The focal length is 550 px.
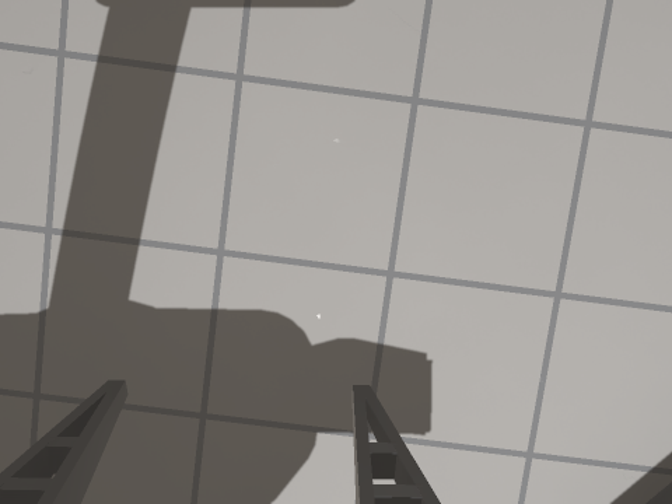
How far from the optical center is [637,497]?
6.53 inches

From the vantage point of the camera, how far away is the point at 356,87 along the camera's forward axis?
0.15 m

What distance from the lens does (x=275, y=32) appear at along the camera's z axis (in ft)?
0.49

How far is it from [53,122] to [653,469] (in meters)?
0.20

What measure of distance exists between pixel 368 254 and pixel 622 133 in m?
0.08

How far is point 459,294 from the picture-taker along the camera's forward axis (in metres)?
0.16

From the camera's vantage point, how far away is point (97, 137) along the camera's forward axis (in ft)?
0.50

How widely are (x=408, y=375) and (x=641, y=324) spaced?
69mm

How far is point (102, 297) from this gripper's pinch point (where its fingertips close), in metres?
0.05

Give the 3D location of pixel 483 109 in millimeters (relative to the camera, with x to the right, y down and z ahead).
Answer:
(41, -39, 152)

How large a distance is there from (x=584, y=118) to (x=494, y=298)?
0.06m

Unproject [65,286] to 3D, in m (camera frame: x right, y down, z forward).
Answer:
(-0.077, 0.010, 0.156)

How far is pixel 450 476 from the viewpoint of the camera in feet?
0.54

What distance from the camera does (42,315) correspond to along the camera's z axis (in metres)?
0.16

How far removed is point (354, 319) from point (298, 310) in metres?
0.02

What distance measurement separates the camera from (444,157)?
0.504ft

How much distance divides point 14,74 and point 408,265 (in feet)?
0.39

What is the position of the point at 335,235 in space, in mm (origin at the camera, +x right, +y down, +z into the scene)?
(0, -5, 156)

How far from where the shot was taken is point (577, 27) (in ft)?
0.49
